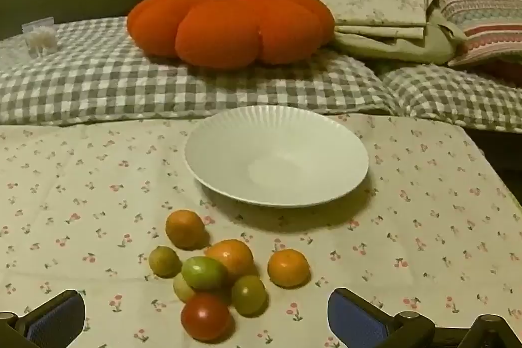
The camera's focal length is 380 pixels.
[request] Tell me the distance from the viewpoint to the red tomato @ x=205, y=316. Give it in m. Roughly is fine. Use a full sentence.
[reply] The distance between the camera and the red tomato @ x=205, y=316 comes out to 0.27 m.
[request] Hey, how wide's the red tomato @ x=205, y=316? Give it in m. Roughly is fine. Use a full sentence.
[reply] The width across the red tomato @ x=205, y=316 works out to 0.04 m.
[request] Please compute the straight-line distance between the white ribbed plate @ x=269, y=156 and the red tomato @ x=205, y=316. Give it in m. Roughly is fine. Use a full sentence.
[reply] The direct distance between the white ribbed plate @ x=269, y=156 and the red tomato @ x=205, y=316 works out to 0.25 m.
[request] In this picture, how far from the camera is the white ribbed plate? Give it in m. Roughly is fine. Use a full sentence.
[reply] The white ribbed plate has a depth from the camera of 0.47 m.
